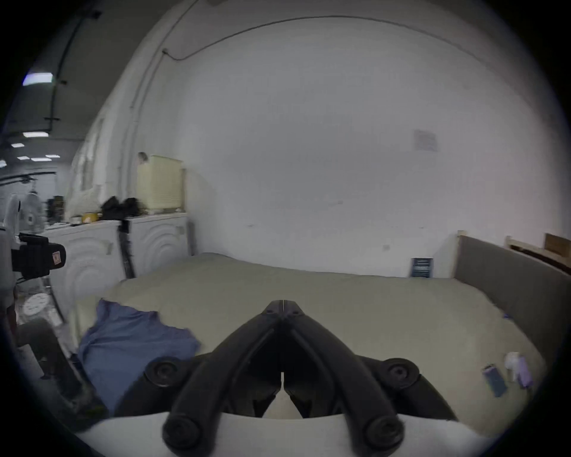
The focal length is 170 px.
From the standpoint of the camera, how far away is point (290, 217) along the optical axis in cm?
117.0

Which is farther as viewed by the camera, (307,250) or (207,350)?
(307,250)

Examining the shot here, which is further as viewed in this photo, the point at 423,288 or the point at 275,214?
the point at 275,214

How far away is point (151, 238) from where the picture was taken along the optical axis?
94.8 cm

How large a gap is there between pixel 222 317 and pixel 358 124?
1.350m

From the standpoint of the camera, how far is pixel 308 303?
0.694m

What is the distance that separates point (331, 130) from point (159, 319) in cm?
140.4

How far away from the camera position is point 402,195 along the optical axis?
94.0 cm

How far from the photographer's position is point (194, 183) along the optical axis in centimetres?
138.3

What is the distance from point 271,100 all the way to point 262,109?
10.6 cm

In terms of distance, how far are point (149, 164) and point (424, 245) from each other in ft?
7.088

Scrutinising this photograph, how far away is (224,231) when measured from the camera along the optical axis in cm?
134.1

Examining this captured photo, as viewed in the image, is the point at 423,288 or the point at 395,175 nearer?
the point at 423,288

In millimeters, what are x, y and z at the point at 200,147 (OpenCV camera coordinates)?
(-788, -750, 1320)

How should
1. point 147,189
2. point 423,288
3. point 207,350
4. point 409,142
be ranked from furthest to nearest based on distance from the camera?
1. point 147,189
2. point 409,142
3. point 423,288
4. point 207,350

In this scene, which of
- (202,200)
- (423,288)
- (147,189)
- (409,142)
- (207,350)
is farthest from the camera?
(202,200)

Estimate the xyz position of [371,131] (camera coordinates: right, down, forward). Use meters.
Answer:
(0.592, -0.667, 0.939)

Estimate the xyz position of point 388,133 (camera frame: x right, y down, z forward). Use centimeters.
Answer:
(71.1, -66.2, 90.6)

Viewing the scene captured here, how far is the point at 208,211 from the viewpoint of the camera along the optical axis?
1.370 metres

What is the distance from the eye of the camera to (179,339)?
0.392m

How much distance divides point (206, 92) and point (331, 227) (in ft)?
5.853

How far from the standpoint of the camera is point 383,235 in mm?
1006

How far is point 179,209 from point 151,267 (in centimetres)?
62.9
